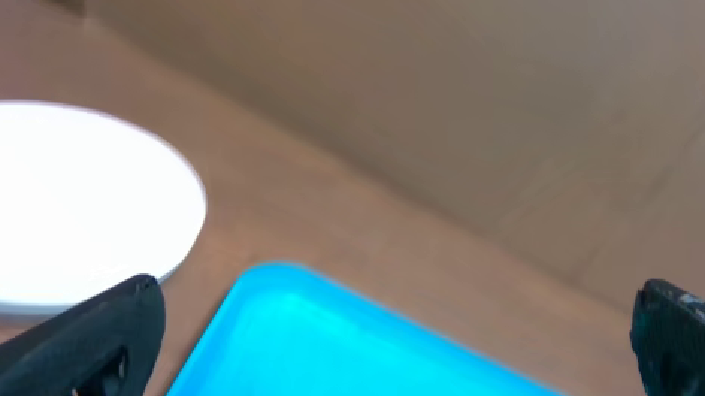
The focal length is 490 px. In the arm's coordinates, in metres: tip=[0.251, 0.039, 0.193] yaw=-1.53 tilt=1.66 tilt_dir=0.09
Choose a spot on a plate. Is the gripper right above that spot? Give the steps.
Plate: at (41, 203)
Where the gripper would land: below the image
Gap right in the image ≈ -0.164 m
Gap up in the image ≈ 0.209 m
Image right, in the arm's axes = (cos(yaw), sin(yaw)) = (cos(-1.53), sin(-1.53)) = (0.041, -0.999)
Image up, in the arm's axes = (-sin(yaw), cos(yaw)) = (0.999, 0.041)
Move = gap right × image right + gap up × image up = -0.164 × (0.041, -0.999) + 0.209 × (0.999, 0.041) = (0.202, 0.172) m
New position = tip + move = (0.251, 0.039) + (0.202, 0.172) = (0.453, 0.211) m
Distance to move = √(0.202² + 0.172²) = 0.265 m
Lined up (within 0.02 m)? 0.265 ≥ 0.02, so no
